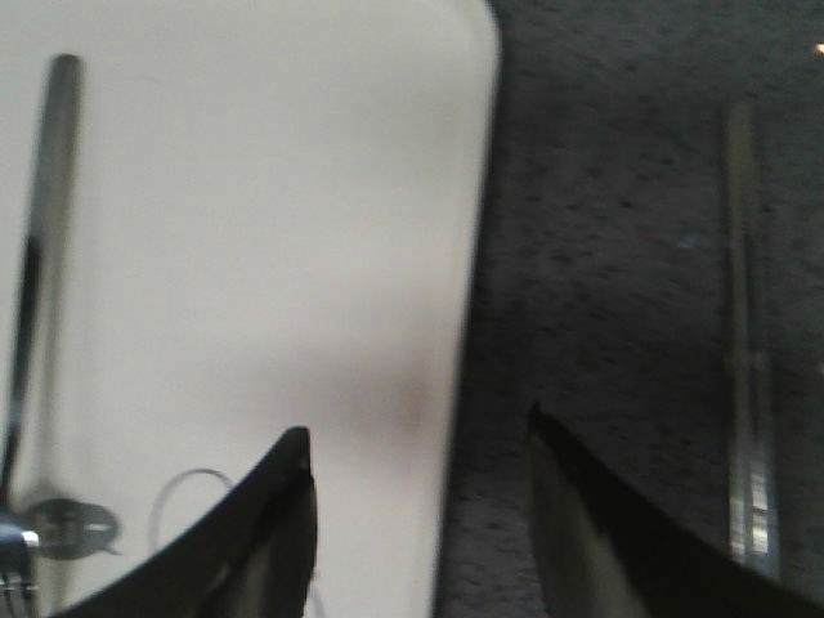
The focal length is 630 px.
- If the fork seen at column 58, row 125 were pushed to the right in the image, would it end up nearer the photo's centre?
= yes
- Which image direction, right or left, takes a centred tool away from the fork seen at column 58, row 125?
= right
